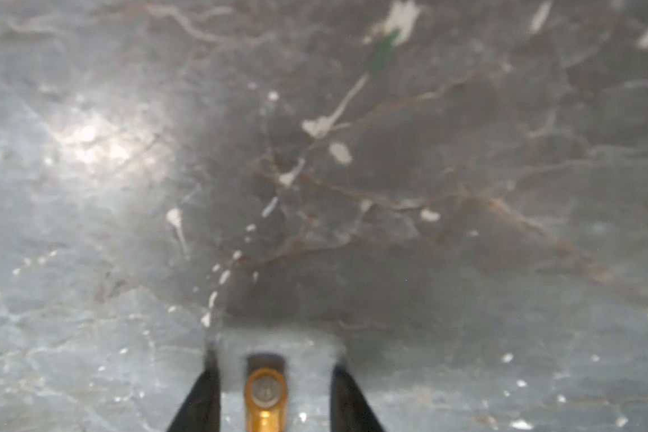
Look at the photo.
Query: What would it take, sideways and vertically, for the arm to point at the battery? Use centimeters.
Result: left 0.2, up 0.3
